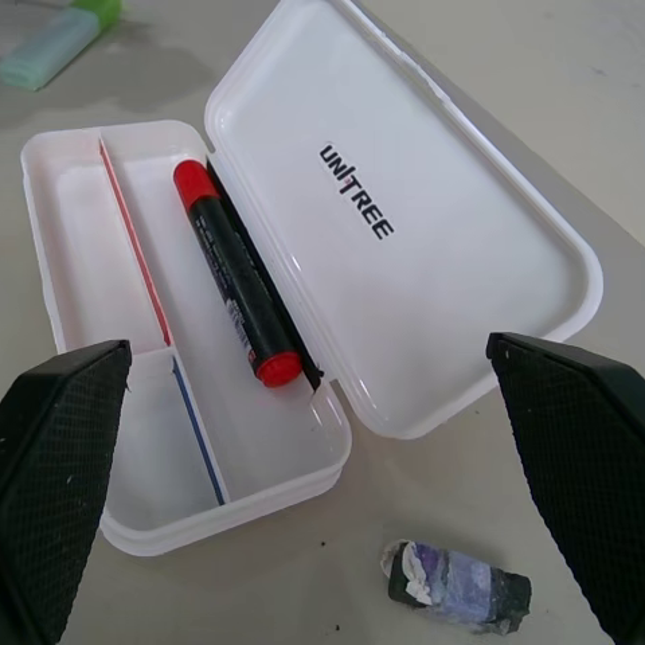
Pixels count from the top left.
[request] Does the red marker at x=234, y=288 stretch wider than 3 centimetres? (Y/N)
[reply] N
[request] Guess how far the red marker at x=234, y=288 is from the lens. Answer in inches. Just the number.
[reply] 7.9
